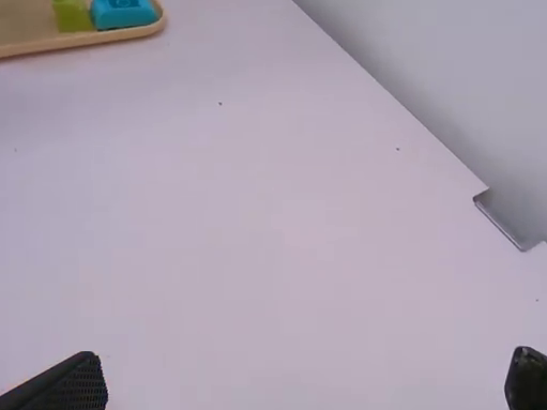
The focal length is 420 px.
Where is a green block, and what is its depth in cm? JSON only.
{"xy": [71, 9], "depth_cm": 40.3}
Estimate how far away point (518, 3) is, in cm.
34.7
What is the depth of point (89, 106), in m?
0.365
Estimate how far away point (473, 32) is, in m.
0.387
